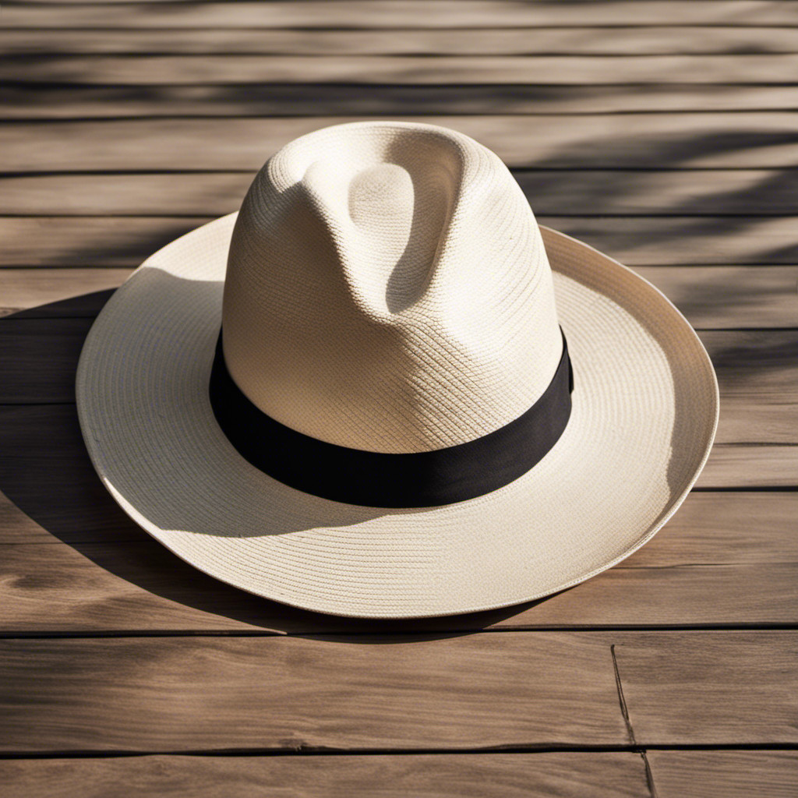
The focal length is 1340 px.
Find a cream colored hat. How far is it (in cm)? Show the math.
Location: (393, 386)
Opposite edges: (81, 361), (713, 414)
Apparent size = sqrt((713 - 81)^2 + (414 - 361)^2) = 634 px
Physical size: about 30.2 cm
Depth = focal length * physical size / apparent size = 1340 * 30.2 / 634 = 63.8 cm
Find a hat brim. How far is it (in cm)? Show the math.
Location: (378, 544)
Opposite edges: (86, 443), (704, 458)
Apparent size = sqrt((704 - 86)^2 + (458 - 443)^2) = 618 px
Physical size: about 30.5 cm
Depth = focal length * physical size / apparent size = 1340 * 30.5 / 618 = 66.1 cm
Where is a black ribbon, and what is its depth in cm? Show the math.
Location: (391, 470)
Opposite edges: (228, 438), (547, 451)
Apparent size = sqrt((547 - 228)^2 + (451 - 438)^2) = 319 px
Physical size: about 15.2 cm
Depth = focal length * physical size / apparent size = 1340 * 15.2 / 319 = 63.8 cm
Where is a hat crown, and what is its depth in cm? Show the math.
Location: (388, 290)
Opposite edges: (252, 187), (536, 400)
Apparent size = sqrt((536 - 252)^2 + (400 - 187)^2) = 355 px
Physical size: about 16.5 cm
Depth = focal length * physical size / apparent size = 1340 * 16.5 / 355 = 62.3 cm
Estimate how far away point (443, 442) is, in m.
0.62
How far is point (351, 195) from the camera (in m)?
0.65
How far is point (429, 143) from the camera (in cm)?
67.4
